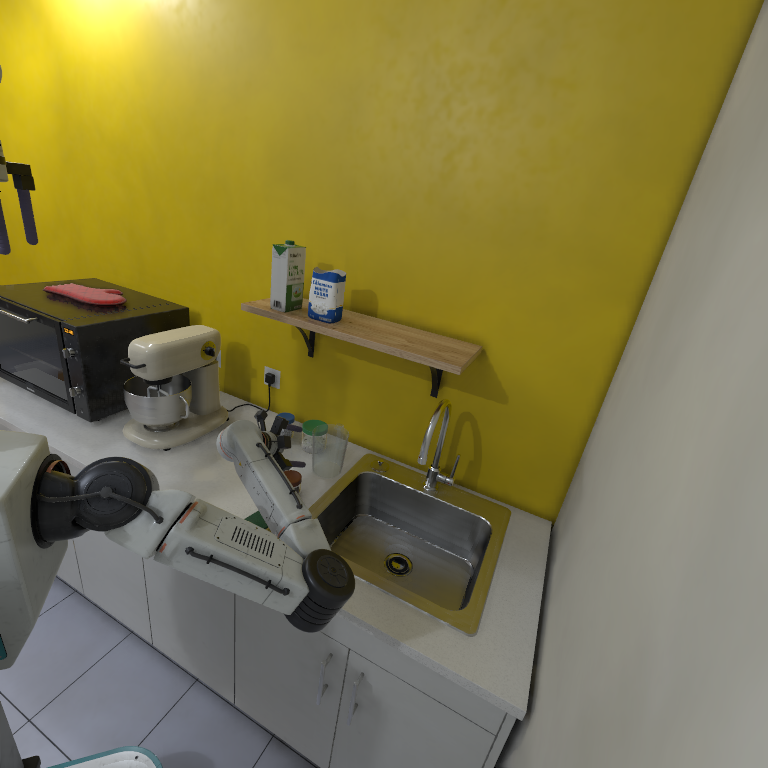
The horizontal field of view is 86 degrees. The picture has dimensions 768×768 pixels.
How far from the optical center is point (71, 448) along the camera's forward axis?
129.9cm

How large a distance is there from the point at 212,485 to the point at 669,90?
151.9 centimetres

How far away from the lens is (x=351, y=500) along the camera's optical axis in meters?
1.390

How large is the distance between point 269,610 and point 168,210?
1.489 m

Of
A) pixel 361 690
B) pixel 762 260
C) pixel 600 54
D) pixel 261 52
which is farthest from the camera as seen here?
pixel 261 52

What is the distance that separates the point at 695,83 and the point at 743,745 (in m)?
1.152

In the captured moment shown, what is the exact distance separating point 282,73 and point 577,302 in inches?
43.75

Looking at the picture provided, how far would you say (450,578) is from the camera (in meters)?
1.264

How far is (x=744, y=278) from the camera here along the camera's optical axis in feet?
1.505

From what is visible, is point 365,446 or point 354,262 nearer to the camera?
point 354,262

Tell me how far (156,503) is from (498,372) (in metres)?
0.954

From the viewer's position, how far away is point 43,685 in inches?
58.39

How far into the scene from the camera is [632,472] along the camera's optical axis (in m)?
0.644

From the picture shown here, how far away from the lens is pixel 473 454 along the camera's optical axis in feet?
4.478

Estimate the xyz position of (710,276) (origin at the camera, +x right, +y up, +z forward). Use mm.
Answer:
(460, 151, 578)

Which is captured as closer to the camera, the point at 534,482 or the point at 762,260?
the point at 762,260

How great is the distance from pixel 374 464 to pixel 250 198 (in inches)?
40.43

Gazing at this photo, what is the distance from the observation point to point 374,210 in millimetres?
1257

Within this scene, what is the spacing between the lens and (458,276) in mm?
1209

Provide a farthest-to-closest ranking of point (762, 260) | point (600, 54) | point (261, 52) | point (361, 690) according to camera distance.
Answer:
point (261, 52), point (361, 690), point (600, 54), point (762, 260)

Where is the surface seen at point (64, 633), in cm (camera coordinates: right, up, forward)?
(-128.7, -100.5, 165.4)

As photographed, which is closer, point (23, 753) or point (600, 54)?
point (600, 54)

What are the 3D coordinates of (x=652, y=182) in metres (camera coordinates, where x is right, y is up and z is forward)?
(0.623, 0.468, 0.953)
